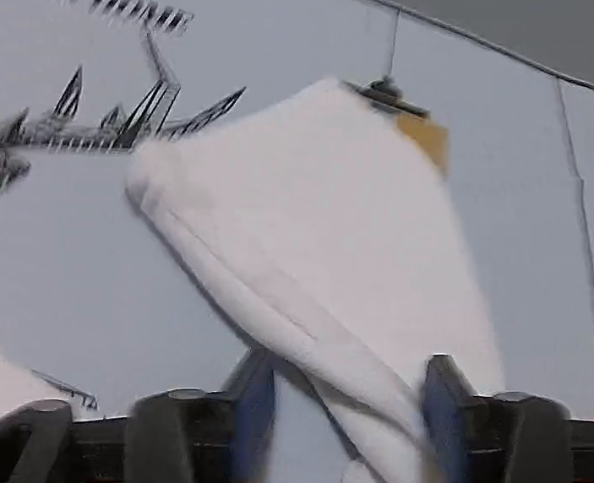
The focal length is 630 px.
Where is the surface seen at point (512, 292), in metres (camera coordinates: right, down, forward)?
(0.075, 0.018, 0.213)

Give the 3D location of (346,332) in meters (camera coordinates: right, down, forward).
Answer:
(0.012, 0.023, 0.159)

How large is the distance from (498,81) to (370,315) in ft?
0.59

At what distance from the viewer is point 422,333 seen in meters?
0.17

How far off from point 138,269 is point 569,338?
0.478 feet

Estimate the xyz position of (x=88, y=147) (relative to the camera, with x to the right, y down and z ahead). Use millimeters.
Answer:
(-69, -30, 199)

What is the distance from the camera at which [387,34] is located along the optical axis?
0.29 metres

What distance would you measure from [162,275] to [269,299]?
0.112 feet

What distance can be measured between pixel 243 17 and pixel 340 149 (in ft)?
0.28

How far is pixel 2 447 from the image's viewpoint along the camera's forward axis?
8.3 cm

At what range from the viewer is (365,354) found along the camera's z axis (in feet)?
0.51

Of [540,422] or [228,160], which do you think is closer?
[540,422]

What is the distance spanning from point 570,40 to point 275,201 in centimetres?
26.1

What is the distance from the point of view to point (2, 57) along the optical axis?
211mm

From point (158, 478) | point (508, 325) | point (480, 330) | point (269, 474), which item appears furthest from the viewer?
point (508, 325)

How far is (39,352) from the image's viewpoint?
155 mm

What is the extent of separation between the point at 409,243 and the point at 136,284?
3.44 inches

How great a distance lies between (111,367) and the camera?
0.16 meters

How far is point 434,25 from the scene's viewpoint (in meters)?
0.31

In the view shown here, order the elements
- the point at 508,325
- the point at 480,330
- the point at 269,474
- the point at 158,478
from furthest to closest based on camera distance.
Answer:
1. the point at 508,325
2. the point at 480,330
3. the point at 269,474
4. the point at 158,478

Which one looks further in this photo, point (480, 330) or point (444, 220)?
point (444, 220)

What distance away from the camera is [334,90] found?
0.25 metres

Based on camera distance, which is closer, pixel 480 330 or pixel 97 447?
pixel 97 447
